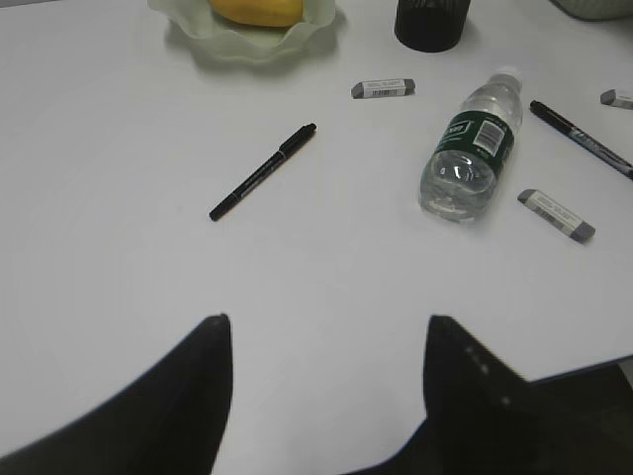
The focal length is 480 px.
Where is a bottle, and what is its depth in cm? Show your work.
Position in the image: (460, 177)
Endpoints: (447, 128), (506, 157)
Span in pixels = √((506 − 447)² + (157 − 128)²) = 66 px
True span ≈ 5.5 cm
Distance = focal length × true span / span in pixels = 480 × 5.5 / 66 = 40.0 cm
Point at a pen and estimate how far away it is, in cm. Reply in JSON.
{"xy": [302, 136], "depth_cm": 46.8}
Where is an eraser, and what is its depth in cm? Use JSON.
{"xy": [555, 213], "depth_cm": 41.8}
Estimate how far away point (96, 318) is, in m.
0.369
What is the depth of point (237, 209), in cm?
42.8
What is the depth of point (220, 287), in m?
0.385
